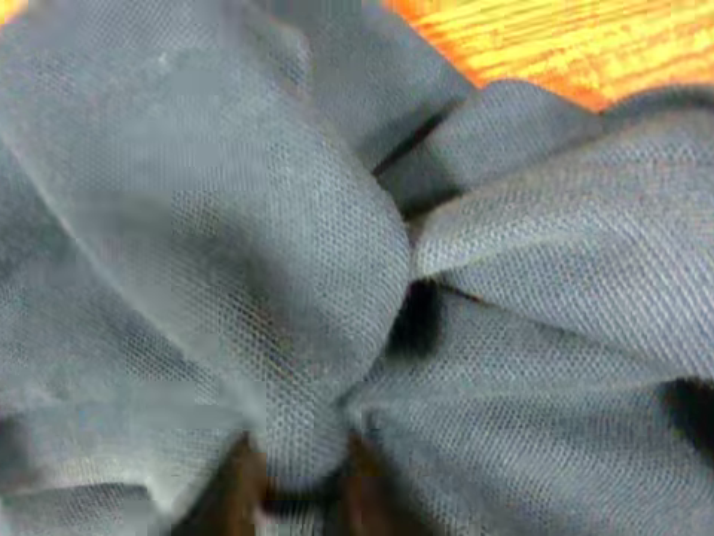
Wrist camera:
Tell me if the spot at pixel column 598, row 198 is farther away than the spot at pixel column 452, row 54. Answer: No.
What distance separates the spot at pixel column 452, row 54 from the spot at pixel column 522, row 422 (cm)? Roughly is fine. Leave out the unit. Answer: 9
Please verify whether the lens is less than 30 cm from the spot at pixel column 9, row 328. Answer: Yes.
Estimate how far the spot at pixel column 9, row 328 lies from the spot at pixel column 598, row 198 in the physical scene. Measure in cm. Roughly is fine. Leave out the unit. Answer: 15
